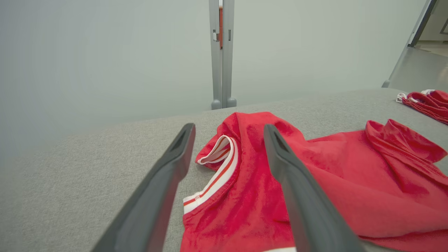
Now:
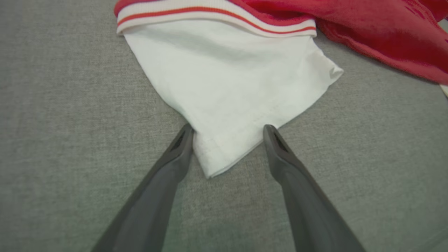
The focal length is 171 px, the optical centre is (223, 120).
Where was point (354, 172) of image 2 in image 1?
out of view
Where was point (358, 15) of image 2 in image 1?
[374, 231]
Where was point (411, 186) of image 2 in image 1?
out of view
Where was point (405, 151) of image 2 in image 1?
out of view
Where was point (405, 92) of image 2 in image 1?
out of view
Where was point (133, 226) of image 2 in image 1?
on the gripper
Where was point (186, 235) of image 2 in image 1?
out of view
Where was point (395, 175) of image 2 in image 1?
out of view
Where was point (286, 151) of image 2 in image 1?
on the gripper
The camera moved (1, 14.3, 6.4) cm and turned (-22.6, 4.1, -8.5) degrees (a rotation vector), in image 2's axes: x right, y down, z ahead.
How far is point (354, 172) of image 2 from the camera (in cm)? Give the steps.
In image 1: out of view, so can't triangulate
Depth ≈ 10.9 cm
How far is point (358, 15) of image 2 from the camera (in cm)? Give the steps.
In image 1: (374, 231)
Lens distortion: too large to triangulate
Depth ≈ 13.4 cm
